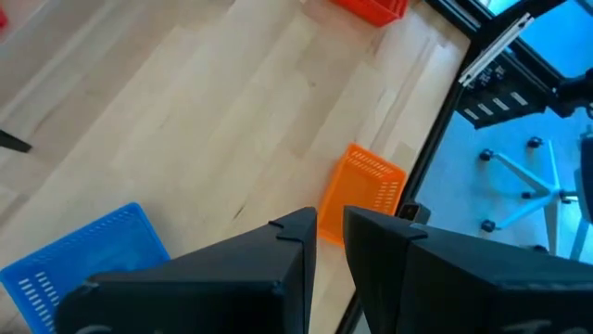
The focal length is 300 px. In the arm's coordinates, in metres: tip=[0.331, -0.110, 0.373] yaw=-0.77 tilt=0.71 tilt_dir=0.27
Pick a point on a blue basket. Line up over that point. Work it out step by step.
Blue basket: pixel (116, 245)
Where the gripper would land: (206, 240)
Error right in the image ≈ -0.117 m
Error up in the image ≈ -0.007 m
Image right, in the arm's axes = (cos(yaw), sin(yaw)) = (cos(-0.77), sin(-0.77)) = (0.718, -0.696)
Image up, in the arm's axes = (-sin(yaw), cos(yaw)) = (0.696, 0.718)
Move = error right × image right + error up × image up = -0.117 × (0.718, -0.696) + (-0.007) × (0.696, 0.718) = (-0.089, 0.076) m
Goal = tip + move = (0.331, -0.110) + (-0.089, 0.076) = (0.242, -0.034) m
Distance to move = √((-0.089)² + 0.076²) = 0.117 m
Lined up before the move (within 0.02 m)? 0.117 ≥ 0.02, so no
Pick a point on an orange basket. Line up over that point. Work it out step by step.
Orange basket: pixel (365, 186)
Where the gripper would land: (206, 240)
Error right in the image ≈ 0.261 m
Error up in the image ≈ 0.094 m
Image right, in the arm's axes = (cos(yaw), sin(yaw)) = (cos(-0.77), sin(-0.77)) = (0.718, -0.696)
Image up, in the arm's axes = (-sin(yaw), cos(yaw)) = (0.696, 0.718)
Move = error right × image right + error up × image up = 0.261 × (0.718, -0.696) + 0.094 × (0.696, 0.718) = (0.253, -0.114) m
Goal = tip + move = (0.331, -0.110) + (0.253, -0.114) = (0.584, -0.224) m
Distance to move = √(0.253² + (-0.114)²) = 0.277 m
Lined up before the move (within 0.02 m)? 0.277 ≥ 0.02, so no
